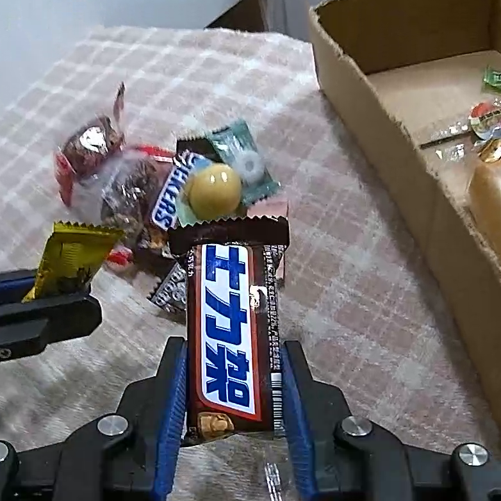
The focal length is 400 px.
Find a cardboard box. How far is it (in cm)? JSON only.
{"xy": [402, 57], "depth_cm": 23.4}
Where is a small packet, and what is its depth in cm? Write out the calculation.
Location: (234, 145)
Edge pixels: (225, 128), (262, 198)
Apparent size = √((262 − 225)² + (198 − 128)²) = 79 px
Physical size ≈ 4.4 cm
Distance = focal length × physical size / apparent size = 400 × 4.4 / 79 = 22.3 cm
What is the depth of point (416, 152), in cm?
12.9
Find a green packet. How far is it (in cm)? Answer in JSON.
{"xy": [498, 81], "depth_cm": 20.3}
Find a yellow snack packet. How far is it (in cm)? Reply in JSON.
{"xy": [74, 254], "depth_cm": 12.7}
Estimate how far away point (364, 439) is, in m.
0.072
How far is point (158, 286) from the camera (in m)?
0.190
